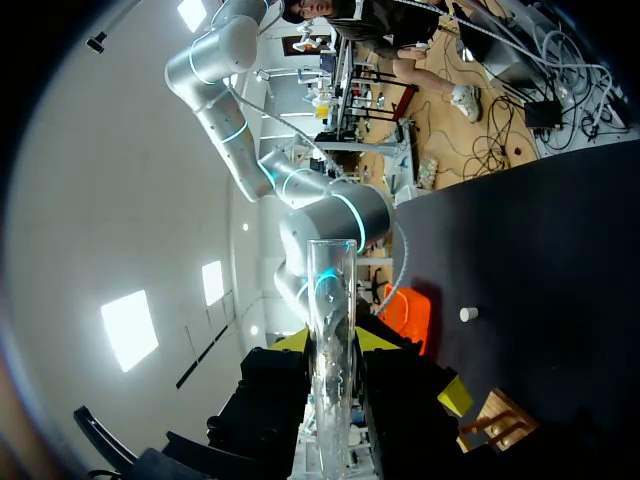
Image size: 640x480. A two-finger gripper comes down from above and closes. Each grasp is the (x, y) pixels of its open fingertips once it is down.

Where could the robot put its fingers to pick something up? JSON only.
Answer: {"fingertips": [[471, 300], [474, 326]]}

